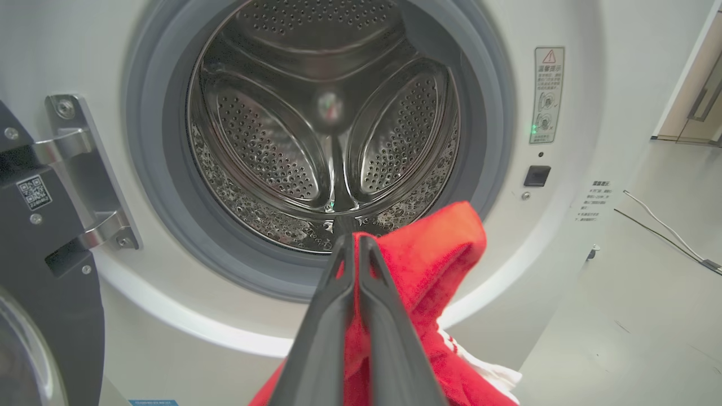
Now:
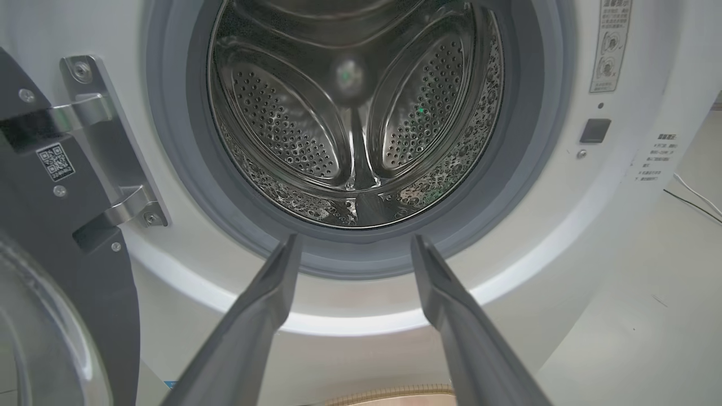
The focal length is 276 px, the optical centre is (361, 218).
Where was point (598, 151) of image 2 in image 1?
[541, 194]
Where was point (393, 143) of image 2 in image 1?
[371, 169]
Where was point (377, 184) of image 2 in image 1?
[355, 207]
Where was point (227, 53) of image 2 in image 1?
[213, 79]
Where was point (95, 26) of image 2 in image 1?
[80, 69]
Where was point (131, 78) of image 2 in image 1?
[112, 115]
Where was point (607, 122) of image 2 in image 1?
[547, 168]
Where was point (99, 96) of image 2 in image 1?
[80, 130]
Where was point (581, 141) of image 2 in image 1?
[524, 184]
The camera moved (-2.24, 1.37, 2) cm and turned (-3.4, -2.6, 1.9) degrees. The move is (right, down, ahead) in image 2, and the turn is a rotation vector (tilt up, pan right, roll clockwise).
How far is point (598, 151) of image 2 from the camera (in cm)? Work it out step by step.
In image 1: (541, 194)
Lens distortion: too large to triangulate
Depth by eye ≈ 23.8 cm
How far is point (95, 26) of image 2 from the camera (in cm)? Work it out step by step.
In image 1: (80, 69)
Lens distortion: too large to triangulate
Depth by eye ≈ 16.3 cm
